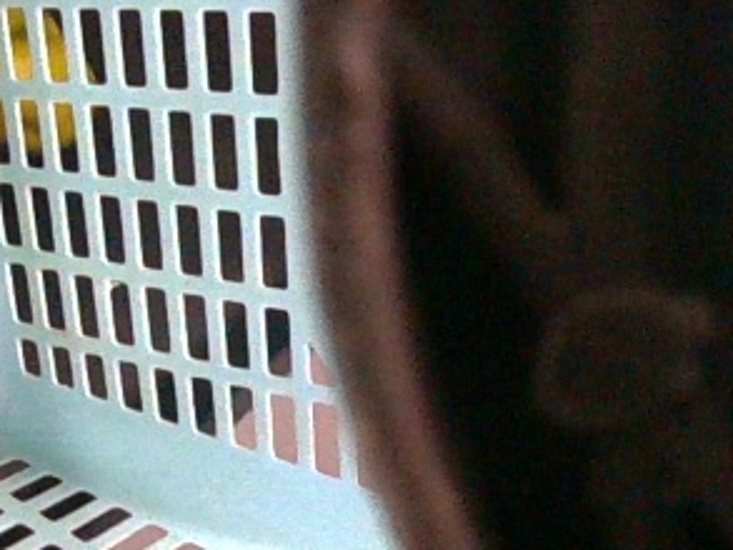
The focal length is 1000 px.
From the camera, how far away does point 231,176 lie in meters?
0.274

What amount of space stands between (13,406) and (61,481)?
35 millimetres

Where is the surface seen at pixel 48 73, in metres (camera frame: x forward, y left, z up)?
(0.289, 0.090, 0.057)

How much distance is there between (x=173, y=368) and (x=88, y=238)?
47mm

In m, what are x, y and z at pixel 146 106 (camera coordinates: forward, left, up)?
(0.277, 0.060, 0.046)

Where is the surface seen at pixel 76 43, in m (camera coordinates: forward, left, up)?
(0.280, 0.079, 0.063)

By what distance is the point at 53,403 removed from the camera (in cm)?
32.8

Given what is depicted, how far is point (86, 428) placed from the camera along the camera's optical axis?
1.051 feet

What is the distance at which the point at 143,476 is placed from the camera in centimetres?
30.9

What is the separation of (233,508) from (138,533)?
2.9 centimetres

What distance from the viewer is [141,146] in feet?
0.933

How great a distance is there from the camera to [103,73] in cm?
28.4

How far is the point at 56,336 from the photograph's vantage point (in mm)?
319

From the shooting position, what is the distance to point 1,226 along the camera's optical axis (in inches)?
12.51

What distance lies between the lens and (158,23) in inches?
10.41
